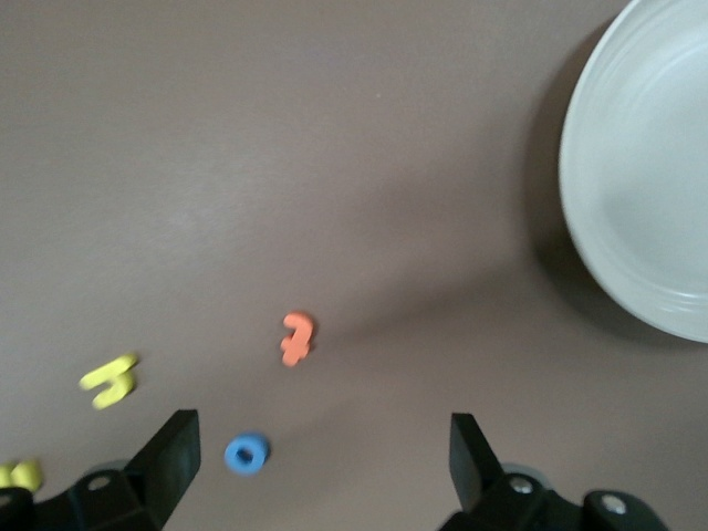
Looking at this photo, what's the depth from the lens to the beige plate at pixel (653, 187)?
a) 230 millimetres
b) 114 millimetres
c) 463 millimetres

a)

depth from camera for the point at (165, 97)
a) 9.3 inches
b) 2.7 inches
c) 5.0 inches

a)

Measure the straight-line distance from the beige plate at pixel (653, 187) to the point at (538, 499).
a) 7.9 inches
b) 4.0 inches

a)

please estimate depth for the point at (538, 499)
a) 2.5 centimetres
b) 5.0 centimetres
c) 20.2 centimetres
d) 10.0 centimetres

d)

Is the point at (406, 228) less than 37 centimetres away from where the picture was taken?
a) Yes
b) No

a)

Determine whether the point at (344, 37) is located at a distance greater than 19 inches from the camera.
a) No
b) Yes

a)

